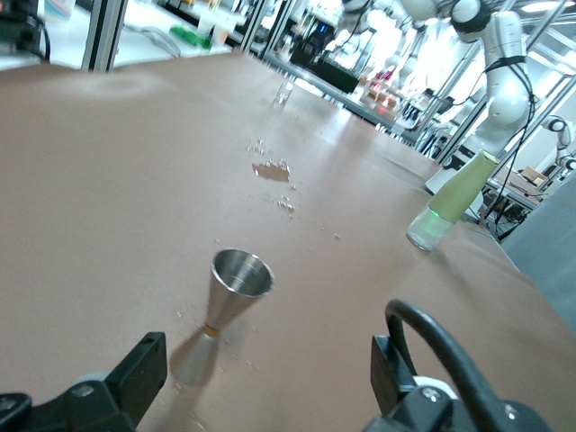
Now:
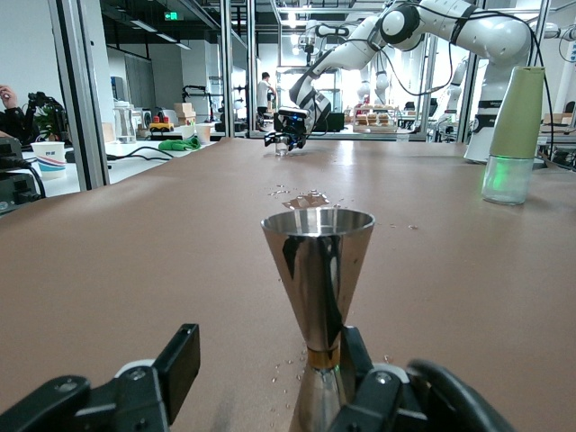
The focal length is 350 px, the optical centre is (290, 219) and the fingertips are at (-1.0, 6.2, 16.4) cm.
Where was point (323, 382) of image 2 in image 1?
[206, 340]
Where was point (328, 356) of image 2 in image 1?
[214, 331]
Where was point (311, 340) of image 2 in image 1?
[208, 321]
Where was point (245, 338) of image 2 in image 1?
[172, 277]
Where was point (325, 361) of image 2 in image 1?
[212, 333]
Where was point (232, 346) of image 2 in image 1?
[162, 280]
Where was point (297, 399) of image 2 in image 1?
[187, 335]
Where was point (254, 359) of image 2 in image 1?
[173, 294]
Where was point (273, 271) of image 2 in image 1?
[214, 230]
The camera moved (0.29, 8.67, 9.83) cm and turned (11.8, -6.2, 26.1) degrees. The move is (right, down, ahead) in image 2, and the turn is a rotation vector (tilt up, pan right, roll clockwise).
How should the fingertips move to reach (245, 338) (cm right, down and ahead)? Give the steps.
In image 1: (172, 277)
Lens distortion: small
Corrected for the turn = (172, 277) rotated by (-11.8, 6.2, -26.1) degrees = (260, 391)
Disparity in y = 391 − 338 = 53 px
Pixels from centre = 391 − 219 = 172 px
Depth = (focal length × move down − pixels from centre × move ahead) ÷ disparity = (350 × 8.67 − 172 × 9.83) ÷ 53 = (3034.5 − 1690.76) ÷ 53 = 1343.74 ÷ 53 = 25.4 cm
Right of the camera = (x − centre x) × depth ÷ focal length = (245 − 290) × 25.4 ÷ 350 = -3.3 cm
Down from the camera = (y − centre y) × depth ÷ focal length = (338 − 219) × 25.4 ÷ 350 = 8.6 cm
From the fingertips = (right, down, depth) − fingertips = (-3.3, 8.6, 25.4) − (-1.0, 6.2, 16.4) = (-2.3, 2.4, 9.0) cm
If I closed now, would that point be between the fingertips? no
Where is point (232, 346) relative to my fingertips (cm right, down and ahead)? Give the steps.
In image 1: (162, 280)
Lens distortion: small
Corrected for the turn = (162, 280) rotated by (-11.8, 6.2, -26.1) degrees = (252, 398)
Disparity in y = 398 − 346 = 52 px
Pixels from centre = 398 − 219 = 179 px
Depth = (focal length × move down − pixels from centre × move ahead) ÷ disparity = (350 × 8.67 − 179 × 9.83) ÷ 52 = (3034.5 − 1759.57) ÷ 52 = 1274.93 ÷ 52 = 24.5 cm
Right of the camera = (x − centre x) × depth ÷ focal length = (232 − 290) × 24.5 ÷ 350 = -4.1 cm
Down from the camera = (y − centre y) × depth ÷ focal length = (346 − 219) × 24.5 ÷ 350 = 8.9 cm
From the fingertips = (right, down, depth) − fingertips = (-4.1, 8.9, 24.5) − (-1.0, 6.2, 16.4) = (-3.1, 2.7, 8.1) cm
If I closed now, would that point be between the fingertips? no
